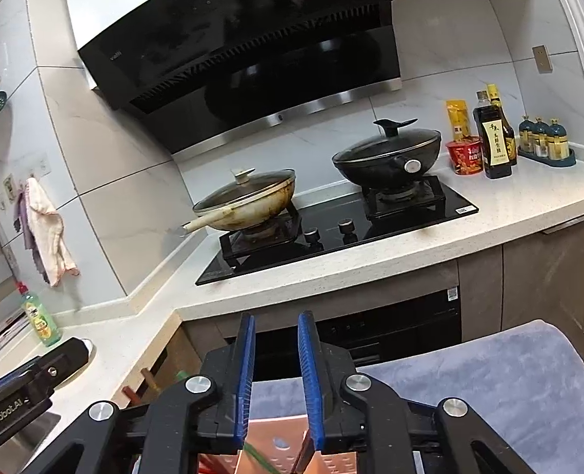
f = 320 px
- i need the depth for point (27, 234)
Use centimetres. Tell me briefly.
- The camera is separated from point (27, 234) by 66 centimetres.
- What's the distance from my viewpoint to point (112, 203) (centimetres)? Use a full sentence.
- In this image, the depth of point (112, 203) is roughly 79 centimetres.
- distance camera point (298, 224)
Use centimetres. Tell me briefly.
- Measured from the camera, point (298, 224) is 100 centimetres away.
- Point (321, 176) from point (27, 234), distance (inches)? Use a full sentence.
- The segment joining point (321, 176) and point (27, 234) has a length of 40 inches.
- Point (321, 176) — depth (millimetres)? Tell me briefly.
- The camera is separated from point (321, 176) by 1170 millimetres.
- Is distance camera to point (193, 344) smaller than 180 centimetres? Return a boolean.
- True
